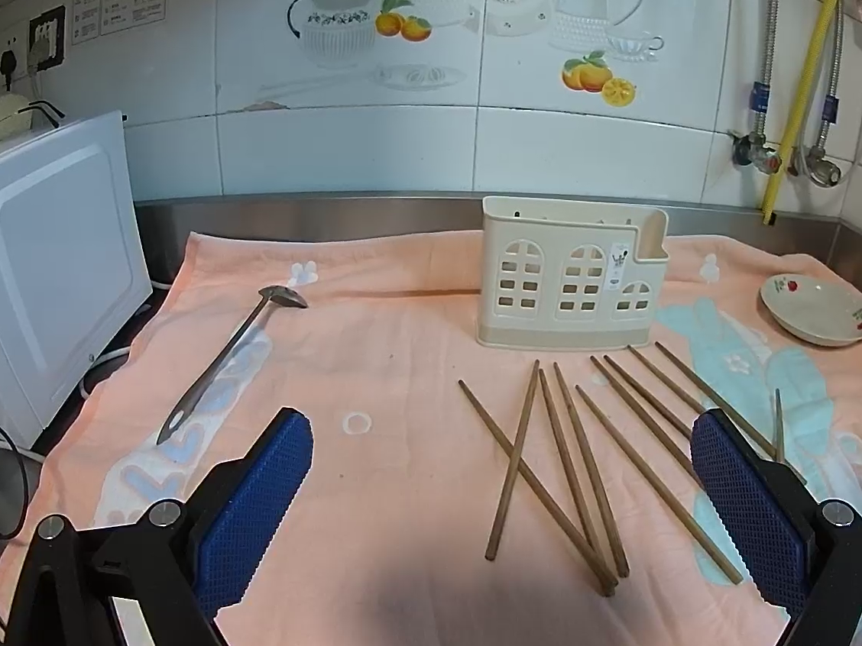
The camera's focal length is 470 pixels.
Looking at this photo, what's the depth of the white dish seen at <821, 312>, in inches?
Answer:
Somewhere near 22.8in.
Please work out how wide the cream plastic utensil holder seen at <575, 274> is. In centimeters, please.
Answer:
Probably around 18.6cm.
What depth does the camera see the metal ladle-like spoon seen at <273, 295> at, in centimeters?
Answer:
About 47.3cm from the camera.
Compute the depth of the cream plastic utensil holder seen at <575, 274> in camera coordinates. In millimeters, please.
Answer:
453mm from the camera.
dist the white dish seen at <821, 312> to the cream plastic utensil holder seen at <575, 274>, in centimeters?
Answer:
They're about 42.4cm apart.
